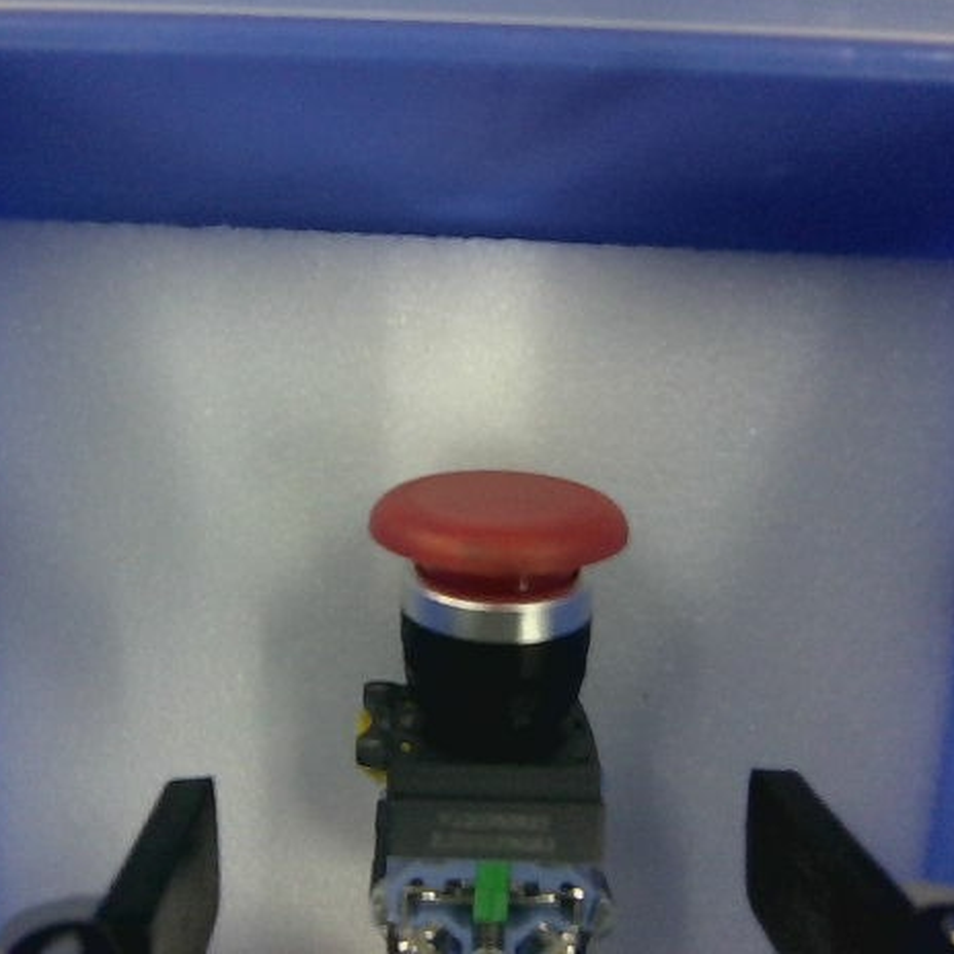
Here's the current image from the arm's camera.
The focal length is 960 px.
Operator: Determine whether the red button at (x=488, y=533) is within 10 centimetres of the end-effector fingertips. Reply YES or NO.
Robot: YES.
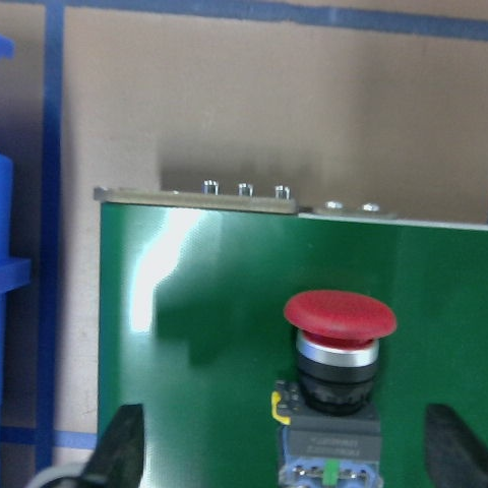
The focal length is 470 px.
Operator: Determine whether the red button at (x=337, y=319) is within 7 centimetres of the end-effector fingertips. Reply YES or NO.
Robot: YES.
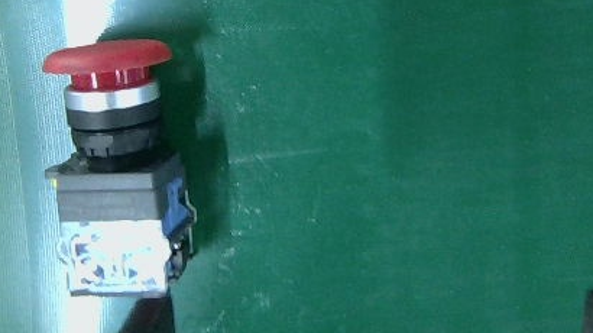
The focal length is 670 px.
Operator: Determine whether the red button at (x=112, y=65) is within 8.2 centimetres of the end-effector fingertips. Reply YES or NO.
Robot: NO.
